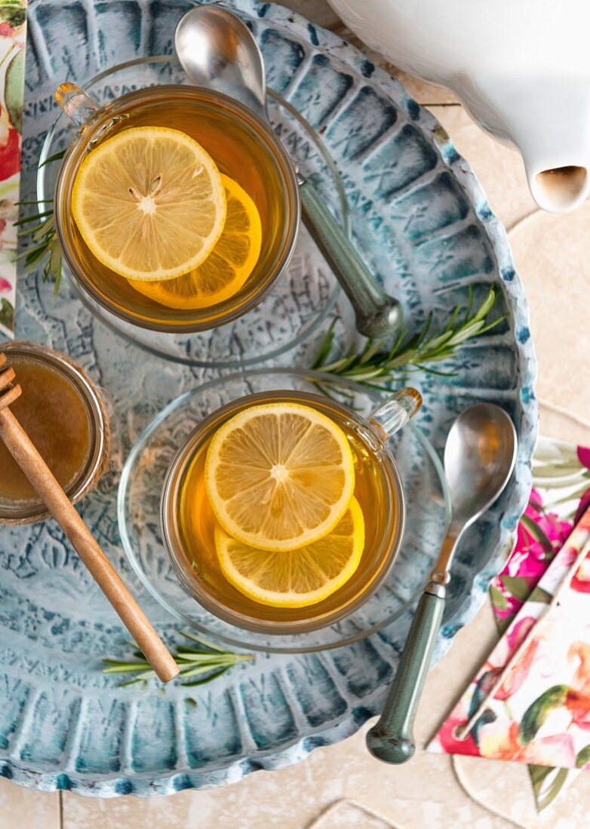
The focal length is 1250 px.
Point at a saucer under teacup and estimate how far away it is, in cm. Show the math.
Position in the image: (163, 456)
Endpoints: (121, 486), (441, 538)
Size in the image = √((441 - 121)² + (538 - 486)²) = 324 px
True size ≈ 13.5 cm
Distance from the camera = focal length · true size / size in the image = 1250 · 13.5 / 324 = 52.1 cm
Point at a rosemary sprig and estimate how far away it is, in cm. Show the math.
Position in the image: (407, 347)
Endpoints: (313, 367), (504, 316)
Size in the image = √((504 - 313)² + (367 - 316)²) = 198 px
True size ≈ 8.2 cm
Distance from the camera = focal length · true size / size in the image = 1250 · 8.2 / 198 = 51.8 cm
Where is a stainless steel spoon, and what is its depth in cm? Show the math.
Position in the image: (468, 503)
Endpoints: (384, 761), (493, 405)
Size in the image = √((493 - 384)² + (761 - 405)²) = 372 px
True size ≈ 15.3 cm
Distance from the camera = focal length · true size / size in the image = 1250 · 15.3 / 372 = 51.4 cm
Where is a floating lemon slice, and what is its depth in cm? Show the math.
Position in the image: (149, 203)
Endpoints: (104, 142), (197, 266)
Size in the image = √((197 - 104)² + (266 - 142)²) = 155 px
True size ≈ 6.1 cm
Distance from the camera = focal length · true size / size in the image = 1250 · 6.1 / 155 = 49.2 cm
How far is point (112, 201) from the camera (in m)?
0.488
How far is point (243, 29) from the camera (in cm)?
50.3
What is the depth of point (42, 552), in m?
0.517
